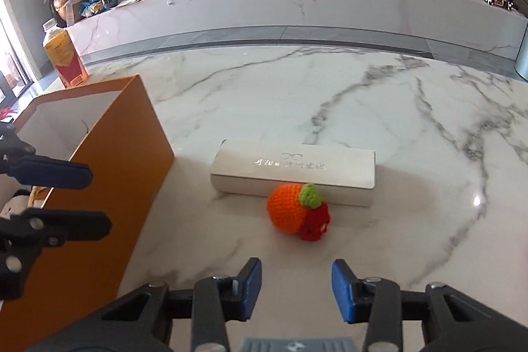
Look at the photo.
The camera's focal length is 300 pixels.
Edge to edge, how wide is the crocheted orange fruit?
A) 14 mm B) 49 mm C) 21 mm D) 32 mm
B
